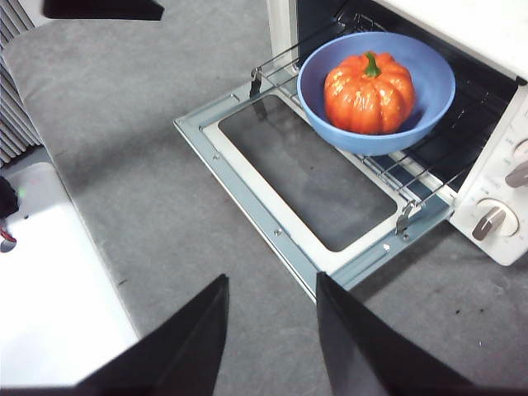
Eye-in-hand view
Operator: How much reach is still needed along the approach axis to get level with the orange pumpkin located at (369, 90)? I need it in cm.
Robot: approximately 22.8 cm
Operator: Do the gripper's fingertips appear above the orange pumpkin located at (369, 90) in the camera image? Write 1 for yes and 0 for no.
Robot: 0
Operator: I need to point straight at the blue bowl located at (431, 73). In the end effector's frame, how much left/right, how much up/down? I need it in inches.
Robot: 5.9 in right, 2.1 in up
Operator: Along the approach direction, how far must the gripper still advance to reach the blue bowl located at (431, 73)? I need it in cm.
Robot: approximately 26.1 cm
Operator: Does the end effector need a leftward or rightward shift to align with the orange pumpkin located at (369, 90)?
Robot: right
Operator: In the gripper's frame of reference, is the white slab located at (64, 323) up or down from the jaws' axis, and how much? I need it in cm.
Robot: 18.3 cm down
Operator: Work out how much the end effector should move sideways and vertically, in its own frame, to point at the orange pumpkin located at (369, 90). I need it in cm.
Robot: 8.4 cm right, 4.1 cm up
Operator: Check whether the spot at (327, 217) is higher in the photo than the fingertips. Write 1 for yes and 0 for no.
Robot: 1
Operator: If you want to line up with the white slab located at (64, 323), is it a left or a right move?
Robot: left
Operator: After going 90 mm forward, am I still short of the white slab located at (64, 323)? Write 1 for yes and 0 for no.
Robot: 1
